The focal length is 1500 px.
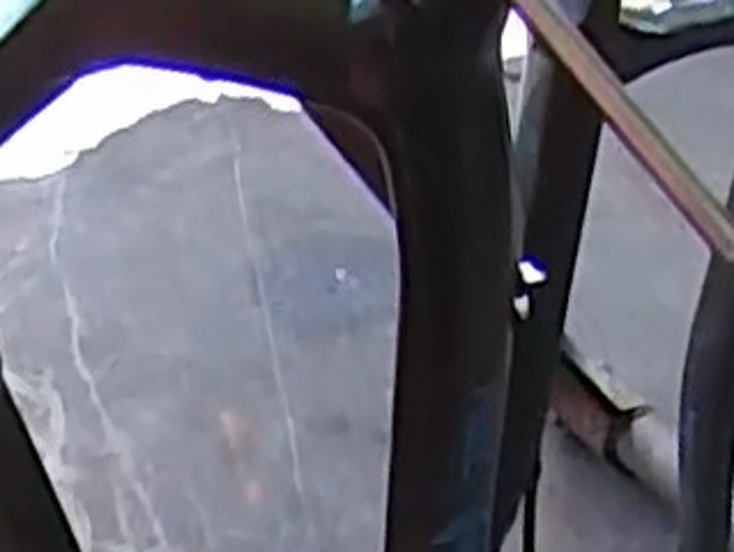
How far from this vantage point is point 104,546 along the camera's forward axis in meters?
0.956

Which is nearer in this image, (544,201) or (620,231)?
(544,201)

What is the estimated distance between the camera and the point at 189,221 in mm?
1215

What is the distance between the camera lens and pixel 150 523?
0.970m

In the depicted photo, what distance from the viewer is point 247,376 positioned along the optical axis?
1082 mm

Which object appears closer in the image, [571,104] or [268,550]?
[571,104]

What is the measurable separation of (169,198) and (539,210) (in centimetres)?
78.8

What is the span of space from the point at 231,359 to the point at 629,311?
291mm

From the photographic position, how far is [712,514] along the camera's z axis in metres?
0.672

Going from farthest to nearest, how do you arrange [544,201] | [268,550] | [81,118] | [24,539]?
[81,118], [268,550], [544,201], [24,539]

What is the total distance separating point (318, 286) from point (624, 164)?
0.271 metres

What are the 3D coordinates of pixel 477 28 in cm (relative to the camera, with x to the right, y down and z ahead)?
(2.4, -5.3, 32.4)

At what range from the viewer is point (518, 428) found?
0.546 meters

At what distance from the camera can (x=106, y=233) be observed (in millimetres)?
1253

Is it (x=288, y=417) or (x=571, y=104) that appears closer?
(x=571, y=104)

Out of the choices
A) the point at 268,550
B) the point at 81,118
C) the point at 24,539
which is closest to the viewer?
the point at 24,539

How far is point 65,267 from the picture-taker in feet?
4.103

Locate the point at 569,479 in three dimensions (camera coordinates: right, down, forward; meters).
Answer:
(0.130, 0.131, 0.968)

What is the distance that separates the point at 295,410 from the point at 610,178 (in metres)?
0.268

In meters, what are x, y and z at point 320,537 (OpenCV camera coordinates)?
(-0.029, 0.164, 0.943)

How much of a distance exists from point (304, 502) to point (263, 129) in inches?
15.86

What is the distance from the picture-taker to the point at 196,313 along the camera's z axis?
1.143m

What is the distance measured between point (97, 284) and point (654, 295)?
0.452 meters
